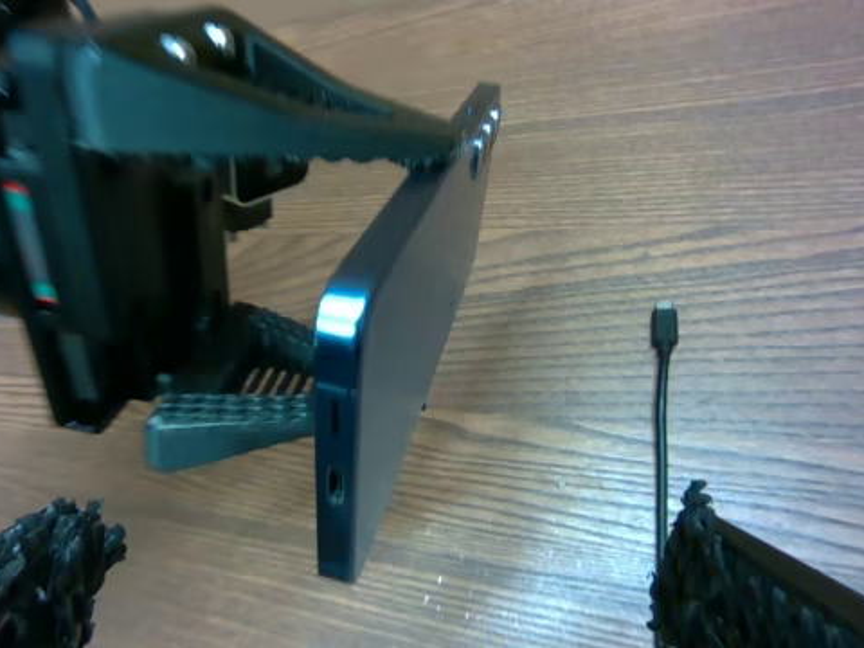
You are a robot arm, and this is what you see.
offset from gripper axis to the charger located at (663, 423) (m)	right: 0.131, down: 0.088
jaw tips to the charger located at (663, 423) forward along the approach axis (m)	0.162
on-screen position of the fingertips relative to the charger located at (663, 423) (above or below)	below
